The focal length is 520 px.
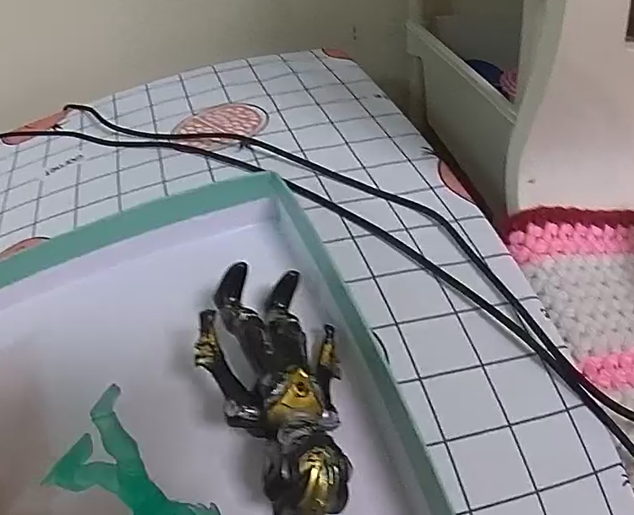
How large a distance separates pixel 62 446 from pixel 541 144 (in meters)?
0.27

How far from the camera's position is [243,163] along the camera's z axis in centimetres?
31.7

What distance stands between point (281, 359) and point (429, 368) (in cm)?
7.0

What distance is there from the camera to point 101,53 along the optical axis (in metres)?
0.44

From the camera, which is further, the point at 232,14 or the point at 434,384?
the point at 232,14

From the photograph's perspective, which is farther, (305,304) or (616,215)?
(616,215)

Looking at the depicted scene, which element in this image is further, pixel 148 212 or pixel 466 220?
pixel 466 220

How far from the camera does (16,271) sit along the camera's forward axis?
0.786 feet

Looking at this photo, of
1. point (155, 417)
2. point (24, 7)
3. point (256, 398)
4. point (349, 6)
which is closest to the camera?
point (256, 398)

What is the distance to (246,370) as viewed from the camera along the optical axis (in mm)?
188

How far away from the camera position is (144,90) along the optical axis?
1.377 feet

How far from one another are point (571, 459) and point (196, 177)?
25.7 cm

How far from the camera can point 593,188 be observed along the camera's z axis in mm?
273

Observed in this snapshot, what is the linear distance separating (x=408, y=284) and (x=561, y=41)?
0.14 m

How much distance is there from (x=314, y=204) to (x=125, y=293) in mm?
114

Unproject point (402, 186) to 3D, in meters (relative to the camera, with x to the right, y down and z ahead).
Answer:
(0.050, -0.043, 0.300)

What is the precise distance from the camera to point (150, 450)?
0.18 meters

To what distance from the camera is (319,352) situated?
208 mm

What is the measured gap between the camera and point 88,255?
0.825 feet

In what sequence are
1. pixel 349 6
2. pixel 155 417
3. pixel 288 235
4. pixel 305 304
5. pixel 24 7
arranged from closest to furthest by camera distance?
pixel 155 417
pixel 305 304
pixel 288 235
pixel 24 7
pixel 349 6

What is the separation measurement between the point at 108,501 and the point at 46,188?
0.25 m

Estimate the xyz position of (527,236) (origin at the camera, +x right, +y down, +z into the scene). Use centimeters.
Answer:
(11.3, -1.7, 26.6)

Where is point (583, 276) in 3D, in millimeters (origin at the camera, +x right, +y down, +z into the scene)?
(144, 1, 256)
